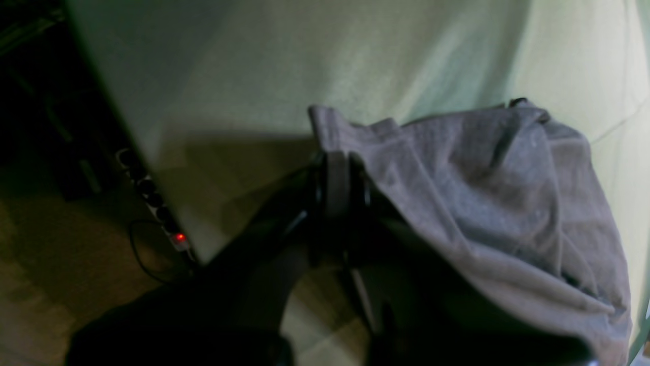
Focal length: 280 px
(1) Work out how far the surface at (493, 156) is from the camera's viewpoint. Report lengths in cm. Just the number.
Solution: 21.9
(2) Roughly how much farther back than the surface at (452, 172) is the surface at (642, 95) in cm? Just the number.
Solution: 12.8
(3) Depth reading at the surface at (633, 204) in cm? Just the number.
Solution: 36.3
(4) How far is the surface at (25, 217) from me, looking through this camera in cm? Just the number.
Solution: 68.0
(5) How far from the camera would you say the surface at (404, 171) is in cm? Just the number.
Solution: 19.8
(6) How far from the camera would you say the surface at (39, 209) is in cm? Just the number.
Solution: 68.9
